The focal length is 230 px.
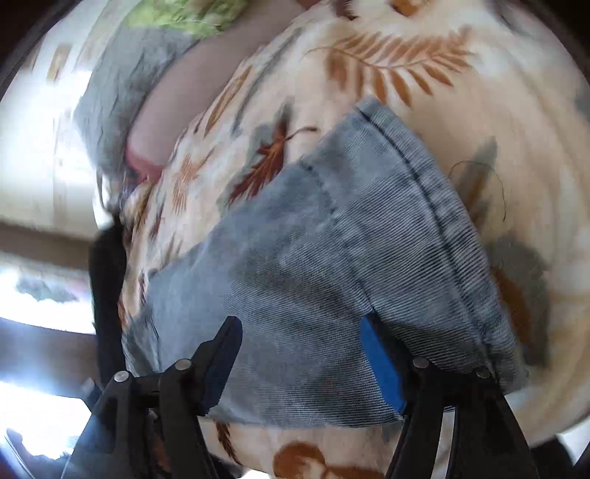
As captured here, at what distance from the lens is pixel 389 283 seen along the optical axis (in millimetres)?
100

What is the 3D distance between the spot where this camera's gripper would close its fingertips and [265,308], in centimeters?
2.7

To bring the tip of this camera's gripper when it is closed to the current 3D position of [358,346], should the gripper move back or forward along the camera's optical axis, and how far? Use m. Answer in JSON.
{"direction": "back", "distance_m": 0.024}

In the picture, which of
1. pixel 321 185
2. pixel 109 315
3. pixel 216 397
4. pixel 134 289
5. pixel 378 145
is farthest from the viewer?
pixel 109 315

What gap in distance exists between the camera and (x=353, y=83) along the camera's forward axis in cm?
14.4

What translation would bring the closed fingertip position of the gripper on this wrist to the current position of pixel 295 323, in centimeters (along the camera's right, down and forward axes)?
(-0.3, 0.1, 0.0)

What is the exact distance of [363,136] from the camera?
113 mm

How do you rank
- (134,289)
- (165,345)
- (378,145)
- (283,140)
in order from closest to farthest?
1. (378,145)
2. (283,140)
3. (165,345)
4. (134,289)

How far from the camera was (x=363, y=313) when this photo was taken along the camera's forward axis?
0.107 metres

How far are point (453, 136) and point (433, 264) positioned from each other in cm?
7.7

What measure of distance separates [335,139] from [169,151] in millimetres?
640

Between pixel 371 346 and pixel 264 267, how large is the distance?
0.087m

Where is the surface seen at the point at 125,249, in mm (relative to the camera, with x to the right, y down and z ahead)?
(-678, -35, 704)

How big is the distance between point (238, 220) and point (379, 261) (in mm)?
121

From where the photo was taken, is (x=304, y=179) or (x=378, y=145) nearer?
(x=378, y=145)

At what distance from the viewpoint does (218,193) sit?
259mm

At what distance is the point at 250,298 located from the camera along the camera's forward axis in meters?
0.153

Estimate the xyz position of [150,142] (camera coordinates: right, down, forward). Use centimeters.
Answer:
(-44.4, -35.1, 50.8)

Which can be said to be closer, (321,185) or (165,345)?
(321,185)

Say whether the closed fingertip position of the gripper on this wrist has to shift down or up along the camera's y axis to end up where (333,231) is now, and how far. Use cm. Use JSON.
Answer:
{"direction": "up", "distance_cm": 5.1}

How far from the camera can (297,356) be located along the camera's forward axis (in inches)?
4.91

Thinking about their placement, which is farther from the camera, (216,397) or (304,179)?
(304,179)

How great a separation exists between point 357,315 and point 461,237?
0.203 feet

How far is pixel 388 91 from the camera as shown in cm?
12.4

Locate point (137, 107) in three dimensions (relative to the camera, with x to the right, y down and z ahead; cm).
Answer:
(-45.5, -42.8, 41.0)

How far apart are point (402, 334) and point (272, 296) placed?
0.080 m

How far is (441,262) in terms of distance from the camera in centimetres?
8.2
